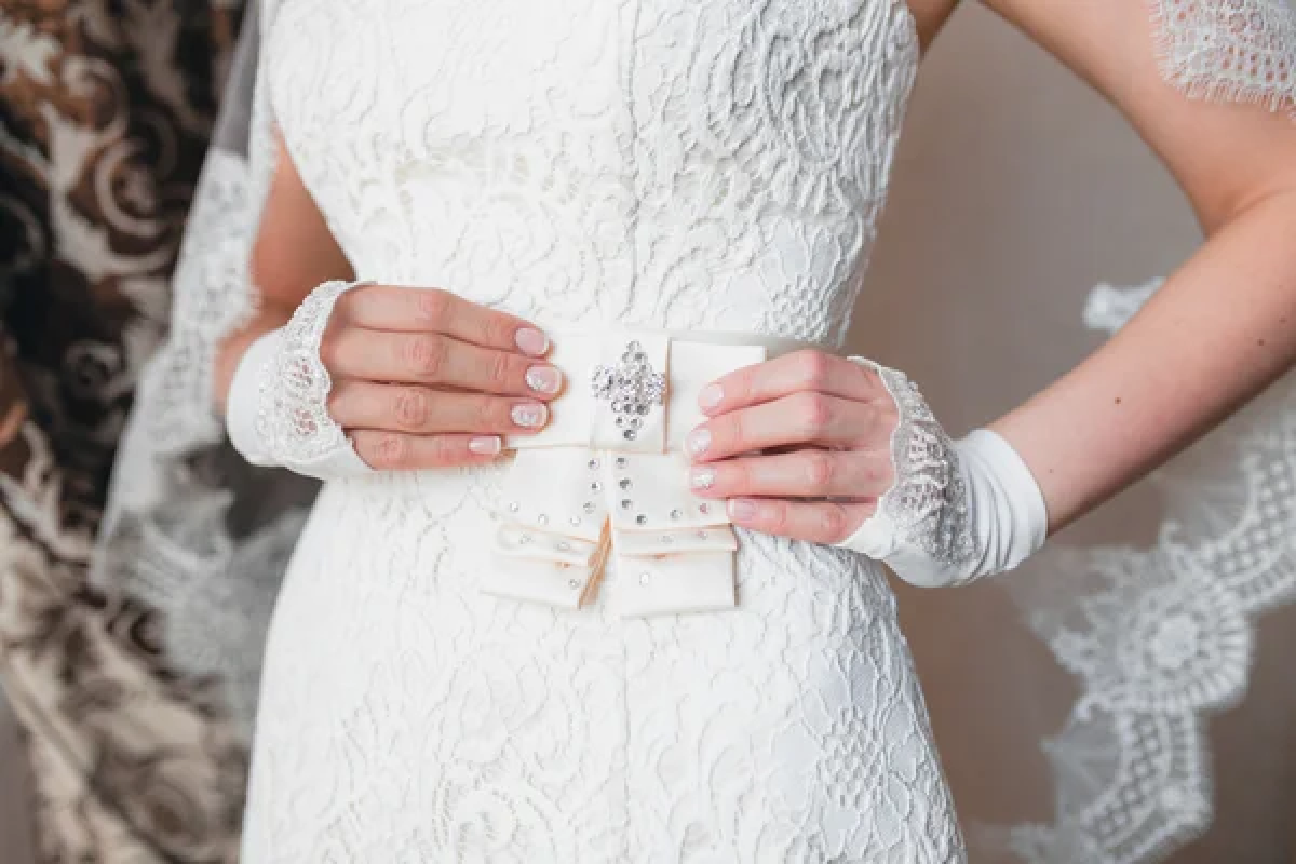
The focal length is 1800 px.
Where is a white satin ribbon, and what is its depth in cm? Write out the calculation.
Location: (621, 478)
Edges: (575, 608), (672, 333)
Apparent size = sqrt((672 - 575)**2 + (608 - 333)**2) = 292 px
Actual size ~ 11.4 cm
Depth = focal length * actual size / apparent size = 1800 * 11.4 / 292 = 70.3 cm
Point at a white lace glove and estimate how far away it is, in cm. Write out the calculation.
Location: (949, 500)
Edges: (856, 357), (996, 571)
Apparent size = sqrt((996 - 856)**2 + (571 - 357)**2) = 256 px
Actual size ~ 10.6 cm
Depth = focal length * actual size / apparent size = 1800 * 10.6 / 256 = 74.5 cm
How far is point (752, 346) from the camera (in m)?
0.725
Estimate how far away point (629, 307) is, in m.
0.718
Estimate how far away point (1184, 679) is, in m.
0.858
